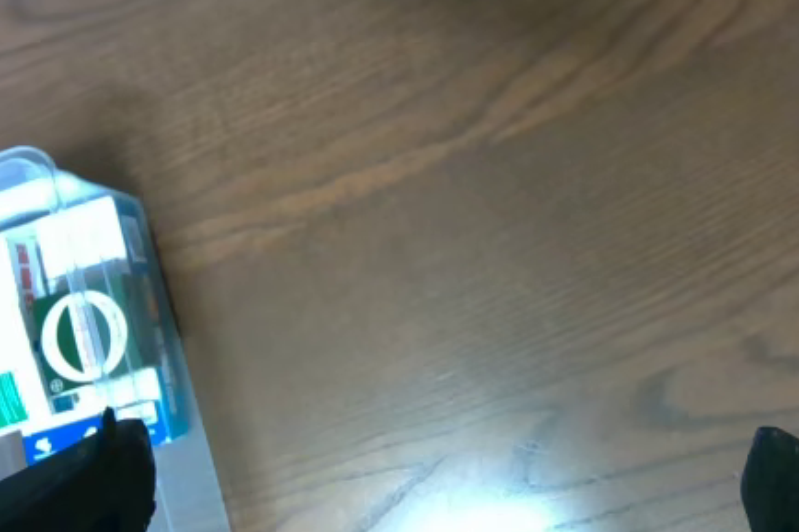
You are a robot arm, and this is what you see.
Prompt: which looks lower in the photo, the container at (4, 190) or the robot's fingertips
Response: the robot's fingertips

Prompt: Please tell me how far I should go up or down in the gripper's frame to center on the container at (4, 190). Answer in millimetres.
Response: 48 millimetres down

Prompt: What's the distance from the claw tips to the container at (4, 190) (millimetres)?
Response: 402 millimetres

